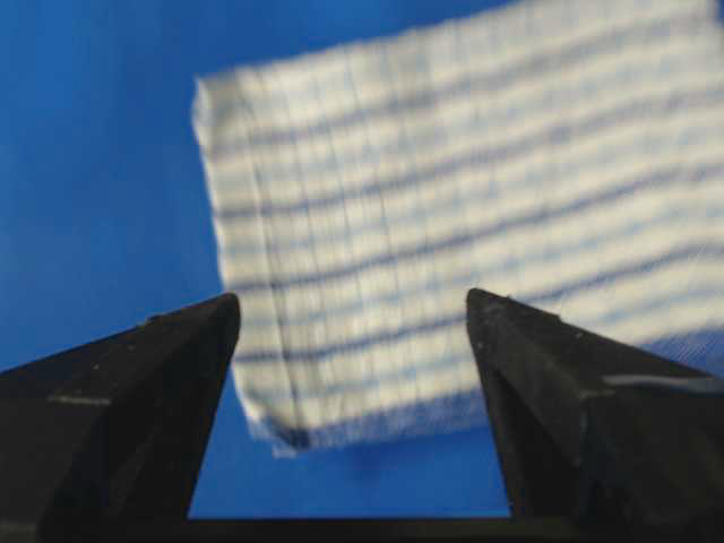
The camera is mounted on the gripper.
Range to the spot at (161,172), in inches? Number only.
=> 11.2
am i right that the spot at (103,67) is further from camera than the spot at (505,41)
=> yes
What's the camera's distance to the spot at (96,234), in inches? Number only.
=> 11.0
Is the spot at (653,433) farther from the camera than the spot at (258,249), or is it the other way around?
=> spot at (258,249)
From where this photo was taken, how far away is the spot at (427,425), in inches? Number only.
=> 9.2
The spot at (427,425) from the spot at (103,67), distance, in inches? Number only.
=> 7.8
